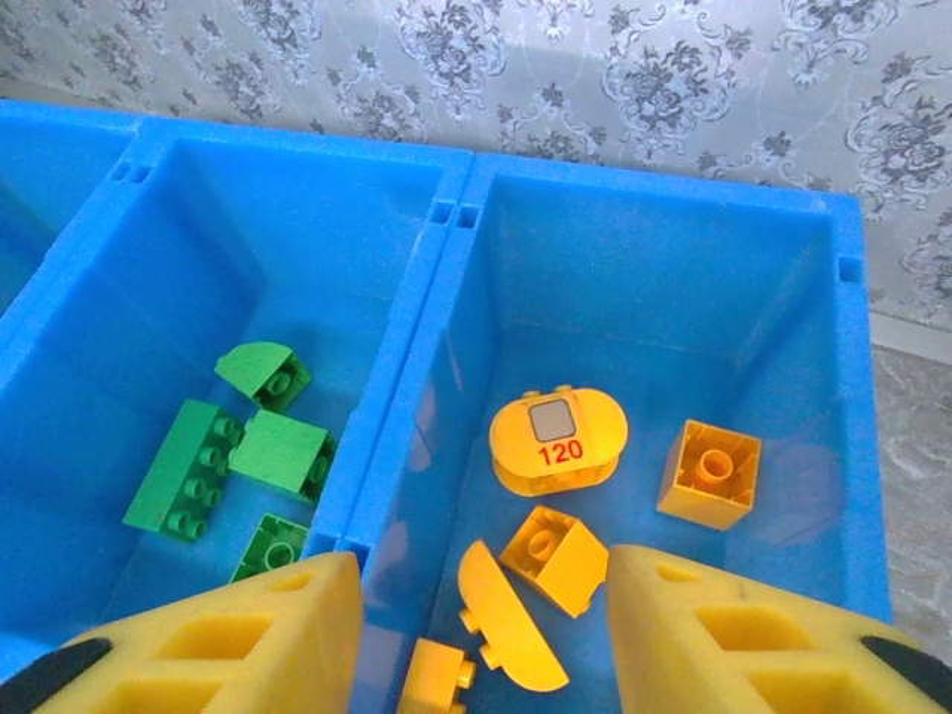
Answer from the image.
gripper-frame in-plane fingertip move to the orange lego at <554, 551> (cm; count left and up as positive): [-3, -11]
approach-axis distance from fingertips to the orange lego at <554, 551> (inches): 5
